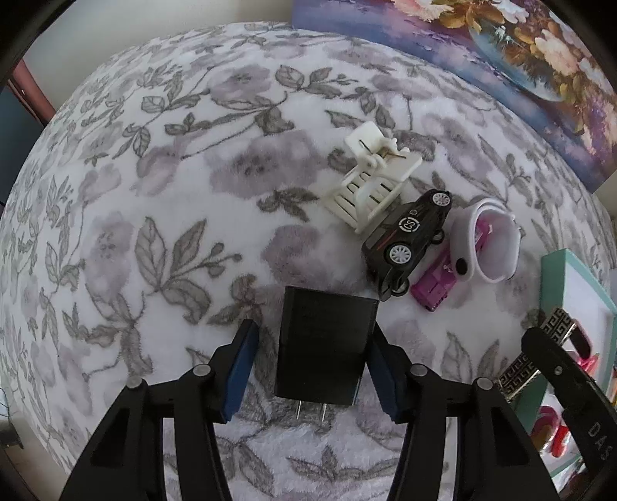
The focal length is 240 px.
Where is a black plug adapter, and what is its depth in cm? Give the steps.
Position in the image: (326, 329)
Endpoints: (279, 341), (365, 354)
Span in the image = √((365 - 279)² + (354 - 341)²) = 87 px
Real span ≈ 3.7 cm
Depth = focal length · real span / span in the image = 240 · 3.7 / 87 = 10.2 cm
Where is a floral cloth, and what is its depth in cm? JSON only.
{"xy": [164, 212], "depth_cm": 13.6}
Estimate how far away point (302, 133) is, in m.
0.151
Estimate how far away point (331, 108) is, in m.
0.159
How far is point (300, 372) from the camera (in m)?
0.094
